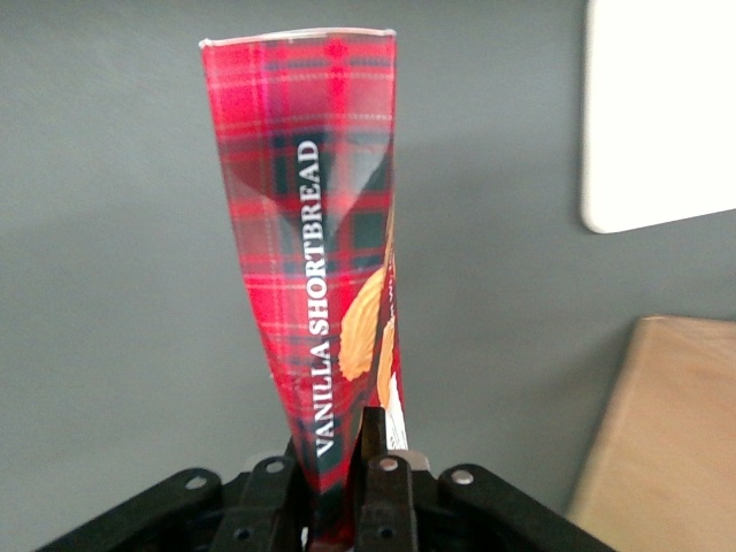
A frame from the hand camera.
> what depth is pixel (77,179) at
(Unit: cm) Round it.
40
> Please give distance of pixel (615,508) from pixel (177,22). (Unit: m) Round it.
0.70
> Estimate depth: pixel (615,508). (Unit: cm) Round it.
54
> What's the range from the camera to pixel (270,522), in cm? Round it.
9
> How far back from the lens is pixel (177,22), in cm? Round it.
37
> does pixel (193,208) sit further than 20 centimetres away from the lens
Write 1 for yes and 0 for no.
1
